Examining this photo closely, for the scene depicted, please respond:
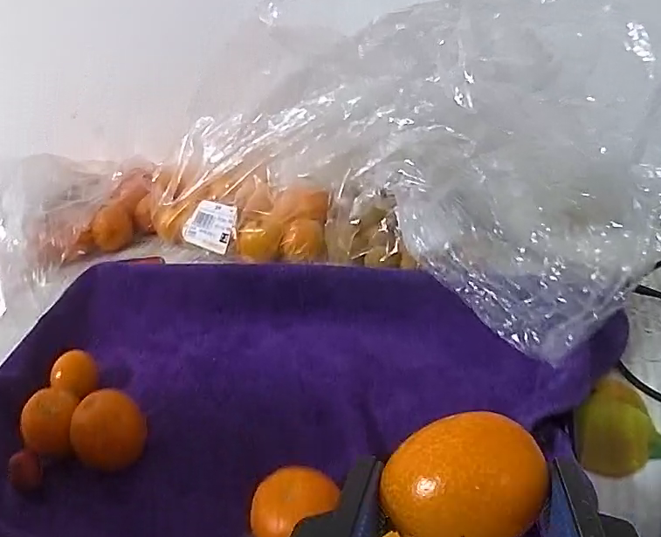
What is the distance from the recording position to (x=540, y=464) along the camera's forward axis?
0.326 feet

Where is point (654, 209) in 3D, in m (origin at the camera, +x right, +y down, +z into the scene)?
(0.153, -0.033, 0.224)

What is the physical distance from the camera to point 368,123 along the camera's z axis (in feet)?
1.28

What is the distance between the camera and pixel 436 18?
0.37m

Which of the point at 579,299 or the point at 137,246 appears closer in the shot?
the point at 579,299

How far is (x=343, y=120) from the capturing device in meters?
0.40

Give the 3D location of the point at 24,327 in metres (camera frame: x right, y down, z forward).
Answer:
(-0.259, 0.039, 0.395)

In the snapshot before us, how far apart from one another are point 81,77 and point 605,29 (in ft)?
1.69

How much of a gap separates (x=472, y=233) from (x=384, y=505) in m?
0.22

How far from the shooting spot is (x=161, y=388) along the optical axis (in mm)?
301

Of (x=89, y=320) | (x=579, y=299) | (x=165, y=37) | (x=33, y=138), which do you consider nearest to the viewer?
(x=579, y=299)

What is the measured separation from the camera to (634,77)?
0.643 feet

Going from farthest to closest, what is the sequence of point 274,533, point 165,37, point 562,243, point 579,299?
point 165,37 > point 562,243 > point 579,299 > point 274,533

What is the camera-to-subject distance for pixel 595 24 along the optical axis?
193 mm

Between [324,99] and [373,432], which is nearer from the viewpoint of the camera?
[373,432]

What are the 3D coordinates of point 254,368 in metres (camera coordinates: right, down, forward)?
(-0.044, 0.056, 0.303)

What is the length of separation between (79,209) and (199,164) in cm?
11.8

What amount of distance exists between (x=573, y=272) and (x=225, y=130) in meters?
0.31

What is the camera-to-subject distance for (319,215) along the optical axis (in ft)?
1.33

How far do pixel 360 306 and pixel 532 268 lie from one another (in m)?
0.10

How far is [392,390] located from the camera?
10.64 inches

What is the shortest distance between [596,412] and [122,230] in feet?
1.37

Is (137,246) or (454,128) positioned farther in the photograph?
(137,246)
